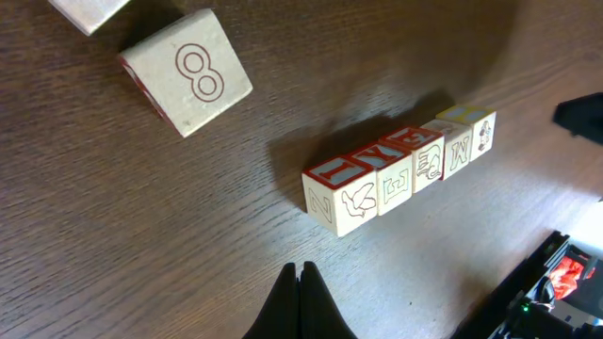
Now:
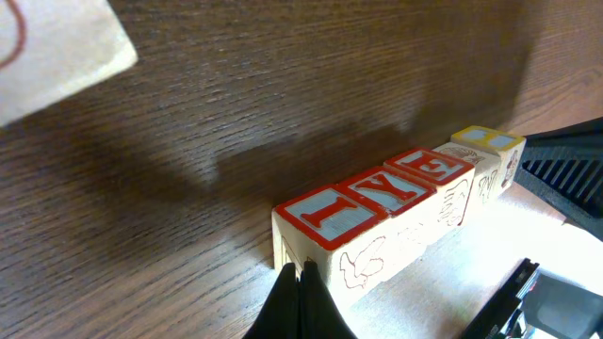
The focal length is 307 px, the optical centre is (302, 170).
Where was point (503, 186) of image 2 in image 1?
[481, 149]
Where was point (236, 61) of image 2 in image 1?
[283, 81]
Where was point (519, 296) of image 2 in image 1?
[547, 265]
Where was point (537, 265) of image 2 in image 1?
[567, 236]
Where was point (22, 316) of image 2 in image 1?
[188, 217]
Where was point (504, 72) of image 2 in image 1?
[484, 63]
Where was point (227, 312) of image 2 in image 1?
[284, 234]
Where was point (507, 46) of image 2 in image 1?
[483, 43]
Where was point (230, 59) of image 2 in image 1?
[280, 81]
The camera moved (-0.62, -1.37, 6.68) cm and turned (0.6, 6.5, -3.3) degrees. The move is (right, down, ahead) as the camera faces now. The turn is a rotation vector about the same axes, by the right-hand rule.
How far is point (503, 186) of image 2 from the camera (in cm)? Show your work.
Match in image 1: (481, 149)
Lens distortion: small
Without the rotation = (481, 149) rotated by (-0.6, -6.5, 3.3) degrees = (438, 162)
Parallax in x = 438 - 503 = -65 px
Pixels from centre = 438 - 302 = 136 px
Depth = (focal length · move right - pixels from centre · move ahead) / parallax = (307 · (-0.62) - 136 · 6.68) / (-65) = (-190.34 - 908.48) / (-65) = -1098.82 / (-65) = 16.9 cm
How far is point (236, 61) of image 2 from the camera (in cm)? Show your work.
Match in image 1: (283, 81)
Lens distortion: small
Without the rotation = (283, 81) rotated by (-0.6, -6.5, 3.3) degrees = (253, 81)
Parallax in y = 81 - 61 = 20 px
Pixels from centre = 81 - 170 = -89 px
Depth = (focal length · move down - pixels from centre · move ahead) / parallax = (307 · (-1.37) - (-89) · 6.68) / 20 = (-420.59 - (-594.52)) / 20 = 173.93 / 20 = 8.7 cm
